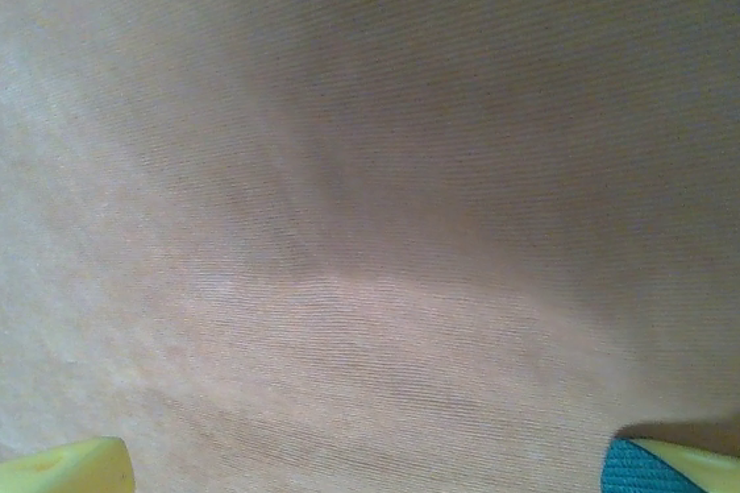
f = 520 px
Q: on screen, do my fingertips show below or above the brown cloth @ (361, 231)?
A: below
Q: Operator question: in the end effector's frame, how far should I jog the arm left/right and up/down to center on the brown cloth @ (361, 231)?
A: left: 0.3 cm; up: 3.1 cm
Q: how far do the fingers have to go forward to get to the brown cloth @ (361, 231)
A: 3.4 cm
